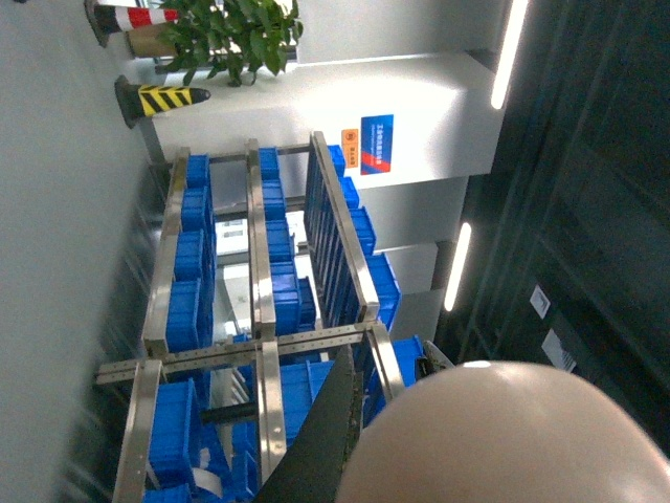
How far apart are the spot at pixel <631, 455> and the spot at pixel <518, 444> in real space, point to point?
Around 0.016 metres.

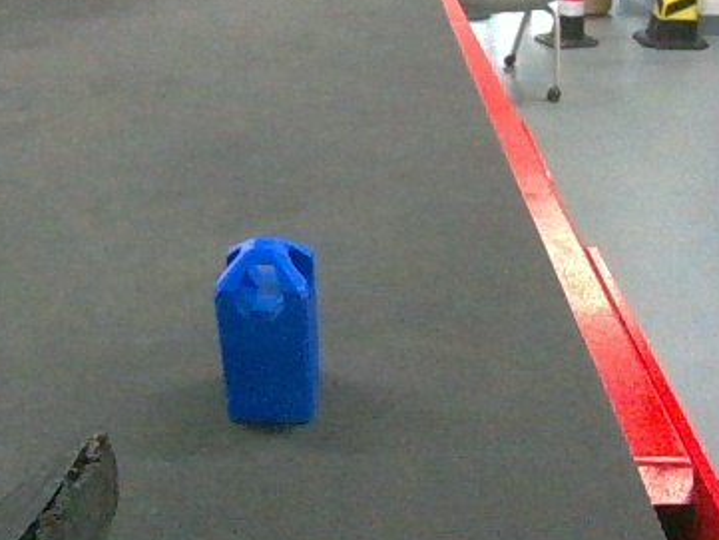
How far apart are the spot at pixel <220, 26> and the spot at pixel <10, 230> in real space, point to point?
Around 0.643 metres.

